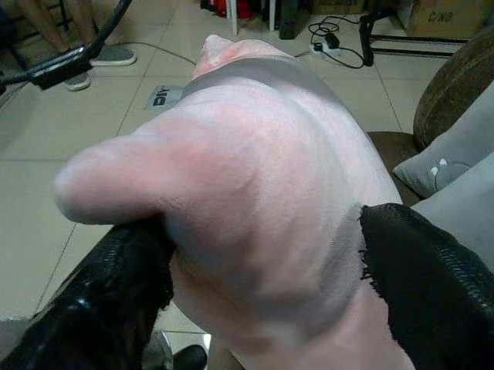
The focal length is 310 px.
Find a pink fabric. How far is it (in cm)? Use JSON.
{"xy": [258, 173], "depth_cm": 8.0}
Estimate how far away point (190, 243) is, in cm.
7.7
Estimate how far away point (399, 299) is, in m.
0.08
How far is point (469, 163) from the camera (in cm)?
42.9
